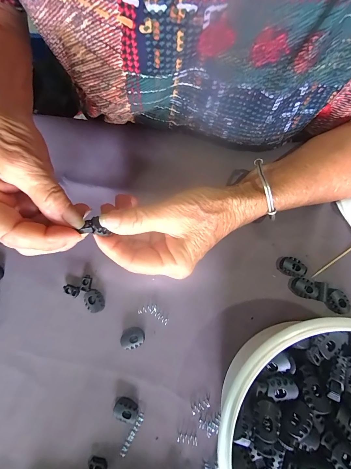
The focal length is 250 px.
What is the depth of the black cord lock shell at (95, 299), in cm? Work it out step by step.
Edge pixels: (94, 288), (94, 313)
Physical size ≈ 2.4 cm
Size in the image = 313 − 288 = 25 px
Depth = focal length × physical size ÷ size in the image = 250 × 2.4 ÷ 25 = 24.0 cm
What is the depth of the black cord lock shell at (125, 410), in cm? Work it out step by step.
Edge pixels: (114, 405), (138, 413)
Physical size ≈ 2.3 cm
Size in the image = √((138 − 114)² + (413 − 405)²) = 25 px
Depth = focal length × physical size ÷ size in the image = 250 × 2.3 ÷ 25 = 23.0 cm
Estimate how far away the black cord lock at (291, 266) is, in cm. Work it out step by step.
Edge pixels: (276, 262), (307, 271)
Physical size ≈ 3.2 cm
Size in the image = √((307 − 276)² + (271 − 262)²) = 32 px
Depth = focal length × physical size ÷ size in the image = 250 × 3.2 ÷ 32 = 25.0 cm
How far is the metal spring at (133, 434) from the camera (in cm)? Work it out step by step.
Edge pixels: (143, 412), (121, 457)
Physical size ≈ 4.4 cm
Size in the image = √((143 − 121)² + (457 − 412)²) = 50 px
Depth = focal length × physical size ÷ size in the image = 250 × 4.4 ÷ 50 = 22.0 cm
